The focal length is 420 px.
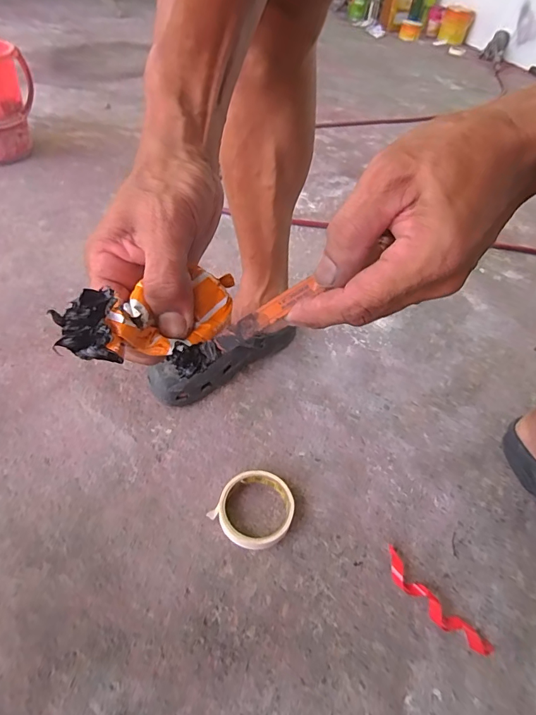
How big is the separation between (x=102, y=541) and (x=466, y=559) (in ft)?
1.419

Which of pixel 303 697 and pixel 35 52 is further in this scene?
pixel 35 52

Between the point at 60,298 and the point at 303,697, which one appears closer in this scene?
the point at 303,697

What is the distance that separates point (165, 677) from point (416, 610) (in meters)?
0.270

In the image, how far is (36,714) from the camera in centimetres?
38.9

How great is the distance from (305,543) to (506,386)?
0.442 meters

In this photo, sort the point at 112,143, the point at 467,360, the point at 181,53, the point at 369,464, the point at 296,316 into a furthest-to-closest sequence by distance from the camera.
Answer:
the point at 112,143 → the point at 467,360 → the point at 369,464 → the point at 181,53 → the point at 296,316

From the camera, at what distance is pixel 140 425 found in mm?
598

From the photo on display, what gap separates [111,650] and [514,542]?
1.579ft

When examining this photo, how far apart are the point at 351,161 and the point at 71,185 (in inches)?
32.46

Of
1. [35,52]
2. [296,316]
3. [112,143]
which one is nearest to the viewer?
[296,316]

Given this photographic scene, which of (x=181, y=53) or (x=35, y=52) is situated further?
(x=35, y=52)

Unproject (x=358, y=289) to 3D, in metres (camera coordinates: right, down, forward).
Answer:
(0.044, -0.033, 0.207)

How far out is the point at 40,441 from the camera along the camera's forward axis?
572mm

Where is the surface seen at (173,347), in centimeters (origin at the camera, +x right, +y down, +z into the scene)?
(-5.1, -0.5, 22.8)

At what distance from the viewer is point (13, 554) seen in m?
0.478

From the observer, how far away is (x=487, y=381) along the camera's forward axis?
0.715 meters

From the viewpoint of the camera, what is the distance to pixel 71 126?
1.329 metres

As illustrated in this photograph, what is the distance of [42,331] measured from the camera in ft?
2.315

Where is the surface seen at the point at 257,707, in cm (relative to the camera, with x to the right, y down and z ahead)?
(-1.0, 33.0, 40.2)

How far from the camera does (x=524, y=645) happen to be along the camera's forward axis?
0.453m

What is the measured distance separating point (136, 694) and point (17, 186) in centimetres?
109.2

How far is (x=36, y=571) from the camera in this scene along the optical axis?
46.7cm
